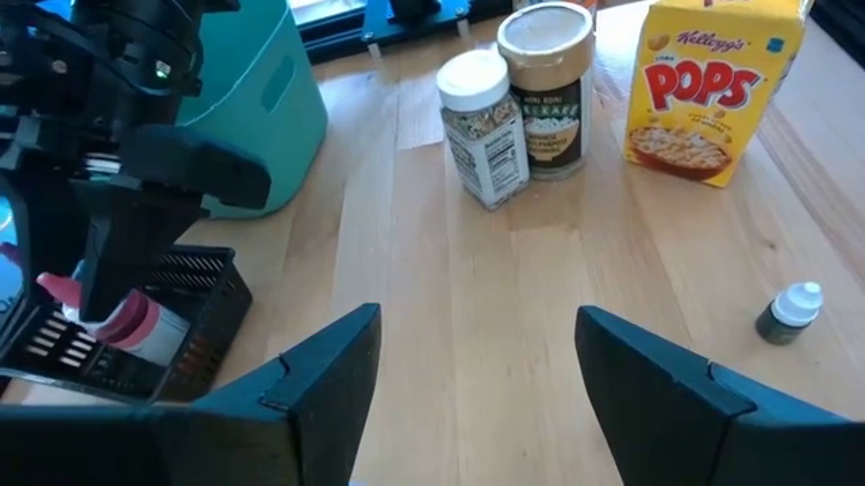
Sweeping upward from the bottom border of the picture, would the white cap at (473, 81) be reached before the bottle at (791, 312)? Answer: no
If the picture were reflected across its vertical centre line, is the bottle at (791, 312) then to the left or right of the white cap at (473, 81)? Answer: left
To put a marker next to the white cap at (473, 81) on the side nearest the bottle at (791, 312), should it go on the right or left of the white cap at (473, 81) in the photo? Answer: right
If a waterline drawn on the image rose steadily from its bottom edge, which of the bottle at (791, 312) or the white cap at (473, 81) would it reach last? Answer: the white cap
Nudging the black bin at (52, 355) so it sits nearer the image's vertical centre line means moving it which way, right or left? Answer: right
